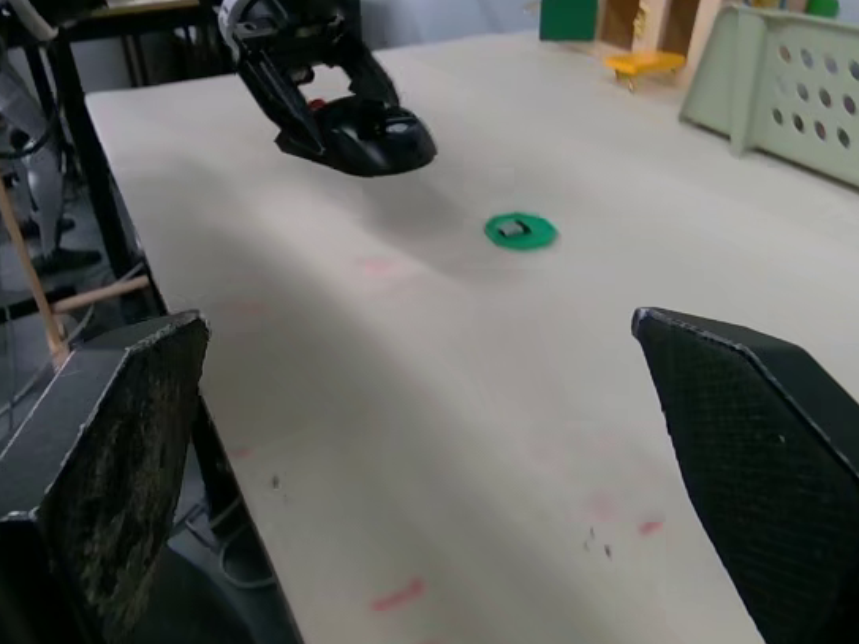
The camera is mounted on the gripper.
Query: Along the viewing direction, how far away is the mouse at (374, 140)?
Result: about 37 cm
Query: Hey, how wide's the mouse at (374, 140)?
Result: about 6 cm
